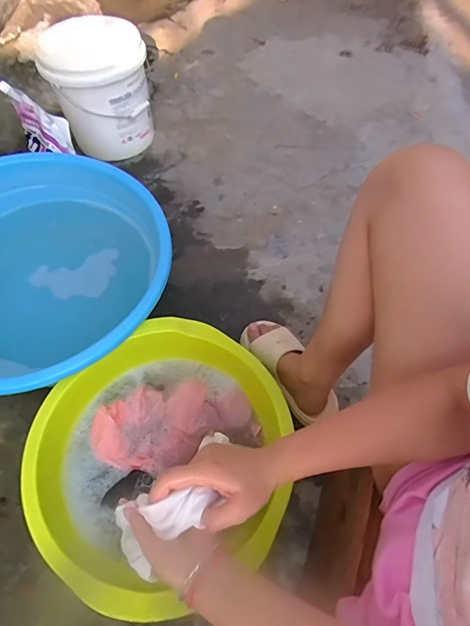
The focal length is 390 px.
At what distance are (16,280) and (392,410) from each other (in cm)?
71.0

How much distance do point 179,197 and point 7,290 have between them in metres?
0.497

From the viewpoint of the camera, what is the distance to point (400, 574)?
0.365 m

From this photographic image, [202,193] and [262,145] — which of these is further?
[262,145]

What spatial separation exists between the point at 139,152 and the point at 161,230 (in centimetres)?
51.2

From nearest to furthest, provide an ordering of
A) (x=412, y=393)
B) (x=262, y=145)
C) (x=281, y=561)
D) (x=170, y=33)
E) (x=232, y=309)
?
(x=412, y=393), (x=281, y=561), (x=232, y=309), (x=262, y=145), (x=170, y=33)

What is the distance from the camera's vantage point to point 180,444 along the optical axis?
66.8 centimetres

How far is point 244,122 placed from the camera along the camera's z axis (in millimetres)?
1211

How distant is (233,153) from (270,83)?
34.6cm

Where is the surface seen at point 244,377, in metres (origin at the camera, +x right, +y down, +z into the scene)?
(0.017, 0.109, 0.668)

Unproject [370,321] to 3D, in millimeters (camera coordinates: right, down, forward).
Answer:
(192, 11, 558)

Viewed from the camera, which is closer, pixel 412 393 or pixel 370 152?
pixel 412 393

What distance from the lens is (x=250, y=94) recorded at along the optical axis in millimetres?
1232

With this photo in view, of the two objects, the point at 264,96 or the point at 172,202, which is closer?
the point at 172,202

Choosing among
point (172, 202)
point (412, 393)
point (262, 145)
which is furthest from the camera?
point (262, 145)

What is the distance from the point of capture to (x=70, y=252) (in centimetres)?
86.7

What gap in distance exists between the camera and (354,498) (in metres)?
0.570

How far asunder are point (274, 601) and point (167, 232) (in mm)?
592

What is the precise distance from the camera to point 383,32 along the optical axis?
1.537 m

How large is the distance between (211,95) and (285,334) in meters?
0.957

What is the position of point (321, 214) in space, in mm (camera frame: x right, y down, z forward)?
(226, -258, 1026)

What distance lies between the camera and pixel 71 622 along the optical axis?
60.9 centimetres

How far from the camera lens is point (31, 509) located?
0.528m
